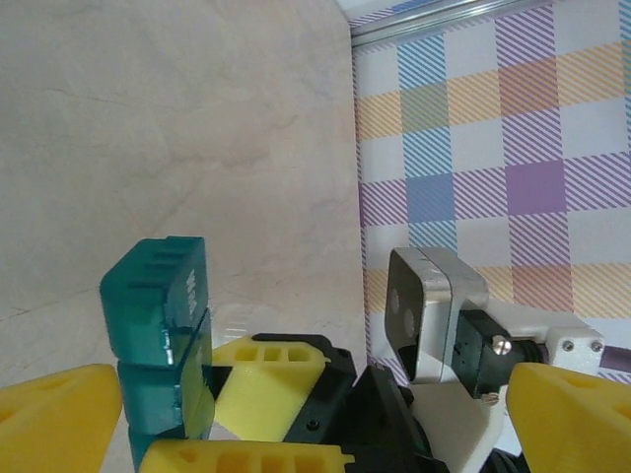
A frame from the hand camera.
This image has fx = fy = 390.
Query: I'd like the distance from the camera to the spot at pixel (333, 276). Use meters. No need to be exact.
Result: 0.59
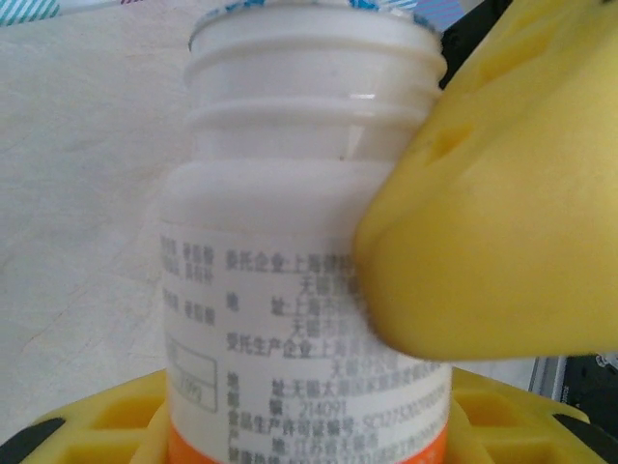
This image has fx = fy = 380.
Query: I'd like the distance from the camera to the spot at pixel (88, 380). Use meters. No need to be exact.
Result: 0.27
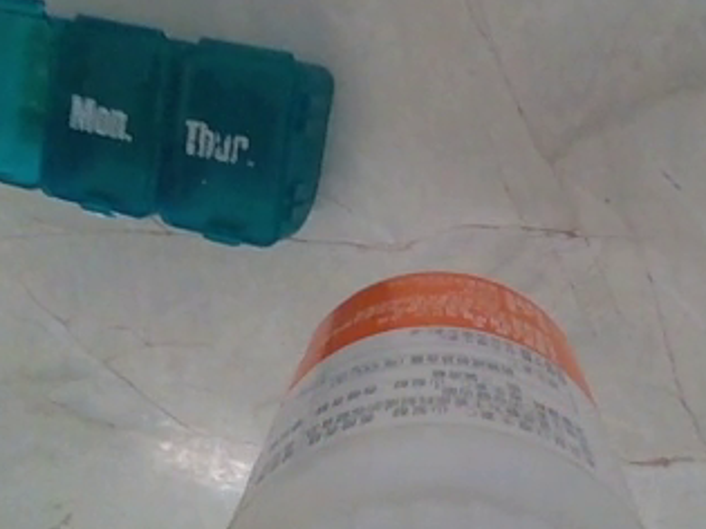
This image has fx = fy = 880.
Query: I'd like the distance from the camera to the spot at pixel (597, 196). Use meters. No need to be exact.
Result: 0.18
